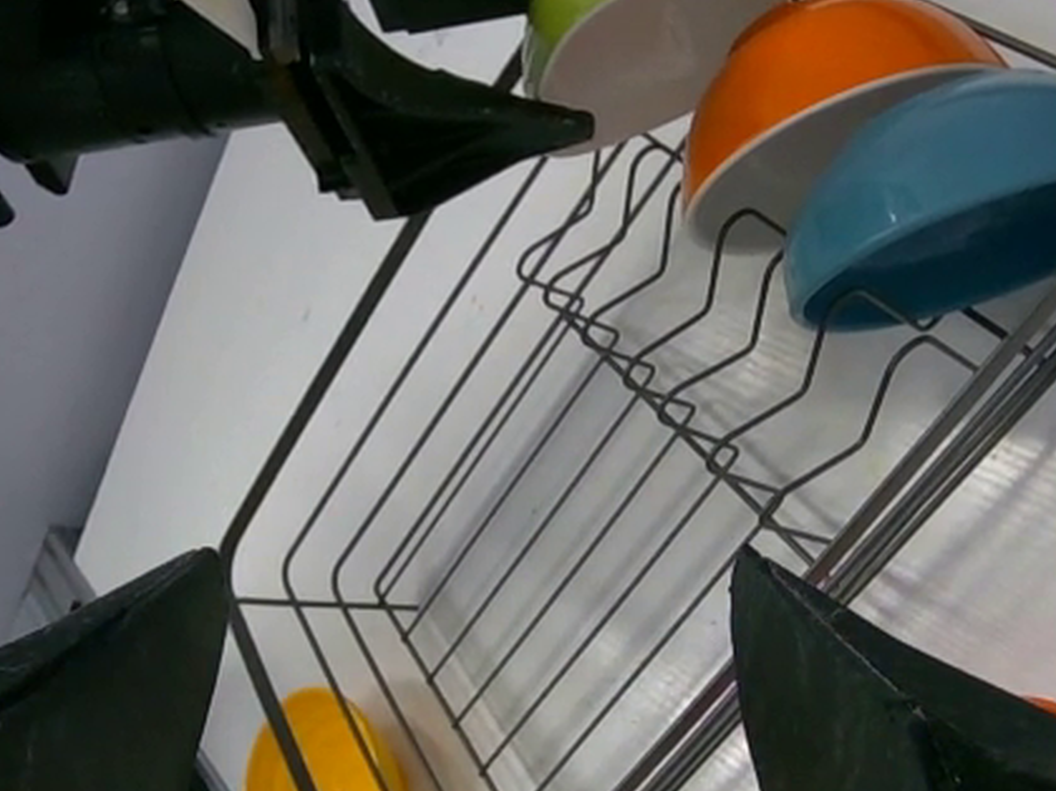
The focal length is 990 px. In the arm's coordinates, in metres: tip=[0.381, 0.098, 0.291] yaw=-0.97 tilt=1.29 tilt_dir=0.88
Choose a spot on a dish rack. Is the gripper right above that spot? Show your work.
Dish rack: at (565, 404)
Where the gripper would land: (1046, 676)
Gap right in the image ≈ -0.207 m
Gap up in the image ≈ 0.147 m
Image right, in the arm's axes = (cos(yaw), sin(yaw)) = (cos(-0.97), sin(-0.97)) = (0.565, -0.825)
Image up, in the arm's axes = (-sin(yaw), cos(yaw)) = (0.825, 0.565)
Move = gap right * image right + gap up * image up = -0.207 * (0.565, -0.825) + 0.147 * (0.825, 0.565) = (0.004, 0.254) m
Goal = tip + move = (0.381, 0.098) + (0.004, 0.254) = (0.385, 0.352) m
Length of the move = sqrt(0.004^2 + 0.254^2) = 0.254 m
Lined up (within 0.02 m)? 0.254 >= 0.02, so no
